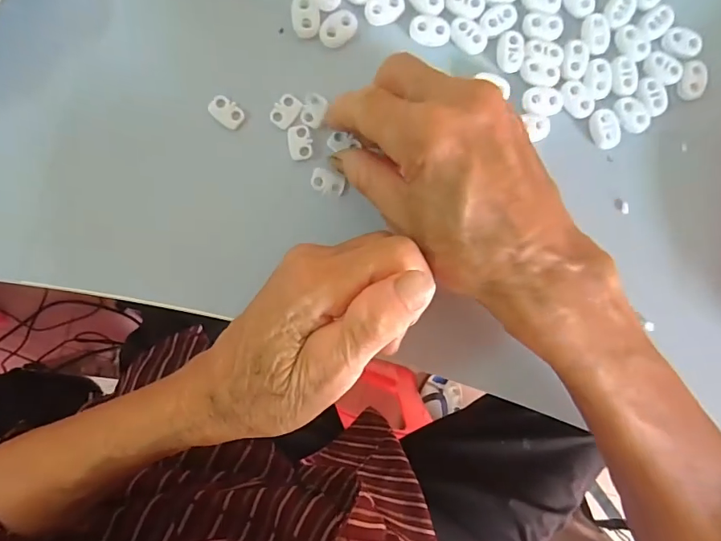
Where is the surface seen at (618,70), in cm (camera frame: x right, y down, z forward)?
(14.3, -11.1, 26.5)

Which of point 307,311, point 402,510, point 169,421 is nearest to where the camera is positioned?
point 307,311

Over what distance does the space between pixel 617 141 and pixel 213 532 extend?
1.112 ft

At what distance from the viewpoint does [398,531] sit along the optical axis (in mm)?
377

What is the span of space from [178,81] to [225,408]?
0.200 m

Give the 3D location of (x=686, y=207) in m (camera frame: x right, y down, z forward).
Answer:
(0.188, -0.036, 0.276)

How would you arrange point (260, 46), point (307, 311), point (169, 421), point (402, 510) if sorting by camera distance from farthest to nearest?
point (402, 510) → point (260, 46) → point (169, 421) → point (307, 311)

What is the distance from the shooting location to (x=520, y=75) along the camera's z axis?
262 mm

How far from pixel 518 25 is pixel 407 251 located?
0.165m

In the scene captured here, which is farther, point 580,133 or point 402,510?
point 402,510

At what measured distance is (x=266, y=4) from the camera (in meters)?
0.247

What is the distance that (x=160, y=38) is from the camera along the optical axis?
0.260m

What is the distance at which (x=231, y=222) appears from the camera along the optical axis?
0.324 meters

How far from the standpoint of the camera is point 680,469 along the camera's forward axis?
19.1cm

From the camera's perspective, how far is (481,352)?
0.903 feet

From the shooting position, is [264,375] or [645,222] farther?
[645,222]

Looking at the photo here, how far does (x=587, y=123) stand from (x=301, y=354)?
0.691 feet

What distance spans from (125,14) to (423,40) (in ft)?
0.531

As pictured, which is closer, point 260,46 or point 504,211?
point 504,211

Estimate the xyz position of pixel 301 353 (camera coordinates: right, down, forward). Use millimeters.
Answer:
(-23, 32, 176)

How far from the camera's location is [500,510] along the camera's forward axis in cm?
43.1

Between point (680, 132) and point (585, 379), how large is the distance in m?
0.175

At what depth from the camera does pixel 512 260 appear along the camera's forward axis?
0.599 feet
